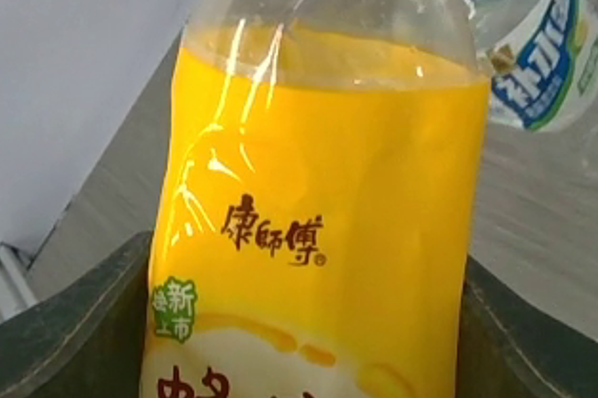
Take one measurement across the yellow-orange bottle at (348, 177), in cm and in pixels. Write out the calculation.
Real size ~ 4.6 cm
Opposite edges: (169, 159), (472, 190)
Size in the image = sqrt((472 - 169)**2 + (190 - 159)**2) = 305 px
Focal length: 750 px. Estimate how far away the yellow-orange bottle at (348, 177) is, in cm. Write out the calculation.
Depth = focal length * real size / size in the image = 750 * 4.6 / 305 = 11.3 cm
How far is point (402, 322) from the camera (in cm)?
10.9
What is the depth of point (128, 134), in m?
0.715
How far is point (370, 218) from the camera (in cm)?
10.5
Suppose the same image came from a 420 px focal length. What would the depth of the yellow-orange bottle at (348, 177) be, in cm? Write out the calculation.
Depth = focal length * real size / size in the image = 420 * 4.6 / 305 = 6.3 cm
